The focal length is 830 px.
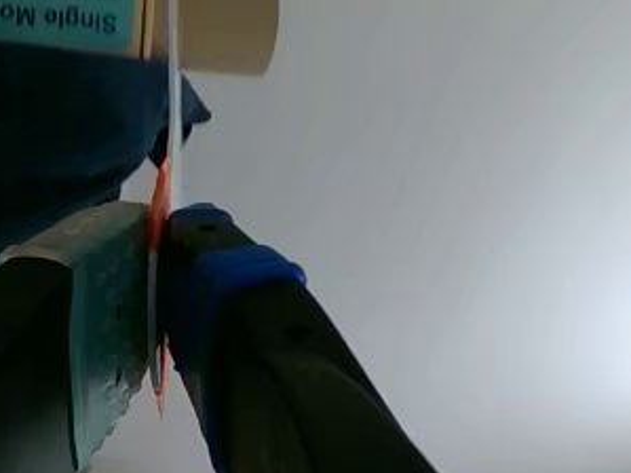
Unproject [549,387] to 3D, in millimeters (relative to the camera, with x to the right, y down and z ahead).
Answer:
(508, 329, 1868)

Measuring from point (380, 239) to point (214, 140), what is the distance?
1.213 ft

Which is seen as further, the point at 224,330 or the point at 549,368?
the point at 549,368

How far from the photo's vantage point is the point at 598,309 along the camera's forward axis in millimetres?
1642

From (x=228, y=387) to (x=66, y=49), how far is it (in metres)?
0.49

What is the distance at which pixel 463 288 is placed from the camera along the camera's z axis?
5.271 feet

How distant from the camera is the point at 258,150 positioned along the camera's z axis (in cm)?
134.3

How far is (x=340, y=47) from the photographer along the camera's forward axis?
1194 millimetres

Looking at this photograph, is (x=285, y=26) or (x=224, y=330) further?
(x=285, y=26)

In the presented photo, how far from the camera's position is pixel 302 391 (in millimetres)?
80

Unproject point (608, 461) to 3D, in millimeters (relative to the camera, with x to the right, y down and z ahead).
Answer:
(721, 556, 2125)

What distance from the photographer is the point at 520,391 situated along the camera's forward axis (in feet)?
6.20

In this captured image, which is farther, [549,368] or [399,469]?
[549,368]

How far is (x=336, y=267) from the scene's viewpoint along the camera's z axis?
157.2 centimetres

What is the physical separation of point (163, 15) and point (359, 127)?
743 millimetres

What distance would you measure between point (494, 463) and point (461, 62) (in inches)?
51.19

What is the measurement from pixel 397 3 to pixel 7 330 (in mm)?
1116

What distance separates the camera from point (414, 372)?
1846 millimetres

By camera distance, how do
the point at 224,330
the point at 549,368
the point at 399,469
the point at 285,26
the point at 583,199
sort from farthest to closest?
the point at 549,368, the point at 583,199, the point at 285,26, the point at 224,330, the point at 399,469

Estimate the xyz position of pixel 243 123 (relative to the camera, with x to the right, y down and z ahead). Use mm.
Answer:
(-115, -179, 1299)

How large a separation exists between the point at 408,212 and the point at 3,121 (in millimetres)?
993

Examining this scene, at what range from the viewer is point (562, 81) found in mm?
1235

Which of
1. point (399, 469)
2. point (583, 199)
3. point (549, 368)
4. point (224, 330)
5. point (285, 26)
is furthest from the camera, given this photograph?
point (549, 368)
